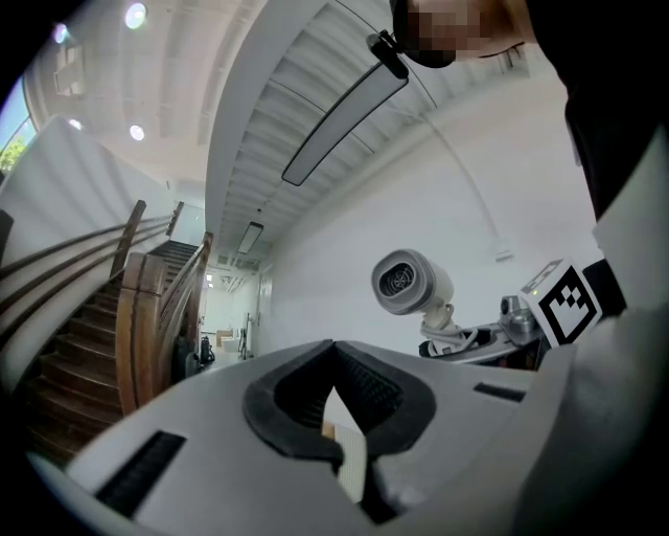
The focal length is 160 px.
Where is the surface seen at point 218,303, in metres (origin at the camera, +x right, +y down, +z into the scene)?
(-3.767, 1.198, 4.474)

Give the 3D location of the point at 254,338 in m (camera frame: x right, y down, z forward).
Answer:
(-2.081, 1.903, 3.710)

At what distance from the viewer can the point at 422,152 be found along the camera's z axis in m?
0.967

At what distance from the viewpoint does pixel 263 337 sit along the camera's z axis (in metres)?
3.107

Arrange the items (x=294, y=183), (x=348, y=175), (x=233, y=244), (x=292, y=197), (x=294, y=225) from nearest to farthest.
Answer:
(x=294, y=183), (x=348, y=175), (x=292, y=197), (x=294, y=225), (x=233, y=244)

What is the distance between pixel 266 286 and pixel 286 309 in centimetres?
156.9

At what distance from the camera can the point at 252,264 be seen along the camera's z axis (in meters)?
4.462

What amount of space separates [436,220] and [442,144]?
2.041 feet

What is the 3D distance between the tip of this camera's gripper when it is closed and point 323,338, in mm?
1497

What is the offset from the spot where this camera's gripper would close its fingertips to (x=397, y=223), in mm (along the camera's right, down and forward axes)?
(455, -365, 955)

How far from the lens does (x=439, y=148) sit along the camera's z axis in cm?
86.0

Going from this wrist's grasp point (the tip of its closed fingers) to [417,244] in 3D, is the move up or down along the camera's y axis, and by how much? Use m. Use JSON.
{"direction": "up", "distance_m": 0.195}

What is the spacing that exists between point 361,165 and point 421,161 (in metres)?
0.723

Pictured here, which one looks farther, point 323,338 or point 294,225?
point 294,225

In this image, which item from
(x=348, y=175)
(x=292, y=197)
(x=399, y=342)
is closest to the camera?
(x=399, y=342)

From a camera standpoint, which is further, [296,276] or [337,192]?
[296,276]

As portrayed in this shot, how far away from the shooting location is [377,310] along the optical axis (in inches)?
41.02

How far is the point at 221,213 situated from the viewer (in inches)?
78.25

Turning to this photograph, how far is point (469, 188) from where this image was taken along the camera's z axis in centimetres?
69.8

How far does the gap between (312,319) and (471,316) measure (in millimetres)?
1451

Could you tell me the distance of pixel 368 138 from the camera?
124.7 cm

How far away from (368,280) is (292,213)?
1787mm

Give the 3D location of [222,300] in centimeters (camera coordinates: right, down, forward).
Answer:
(-368.9, 113.6, 454.9)

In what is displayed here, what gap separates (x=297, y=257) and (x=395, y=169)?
1.704 meters

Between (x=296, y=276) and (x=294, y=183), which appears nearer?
(x=294, y=183)

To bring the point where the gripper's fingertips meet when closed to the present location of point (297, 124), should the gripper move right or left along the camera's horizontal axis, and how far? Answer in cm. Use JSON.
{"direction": "left", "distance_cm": 31.8}

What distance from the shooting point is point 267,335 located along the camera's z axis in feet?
9.643
